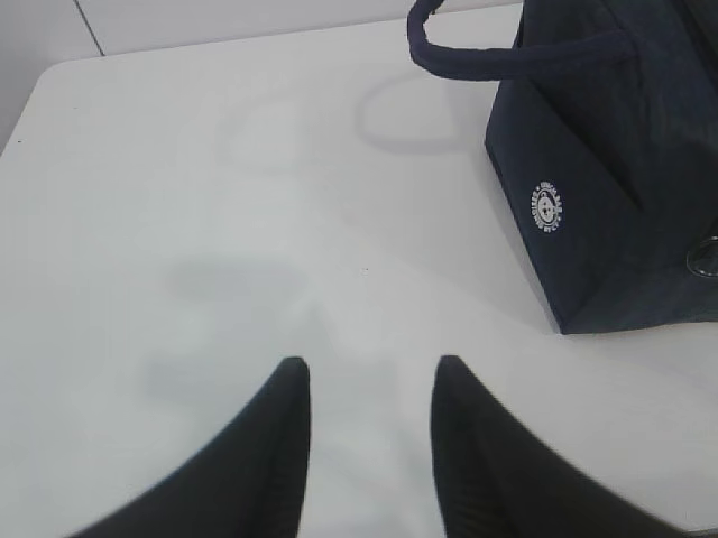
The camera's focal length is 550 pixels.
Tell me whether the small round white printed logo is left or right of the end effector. right
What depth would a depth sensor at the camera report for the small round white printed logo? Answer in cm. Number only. 37.3
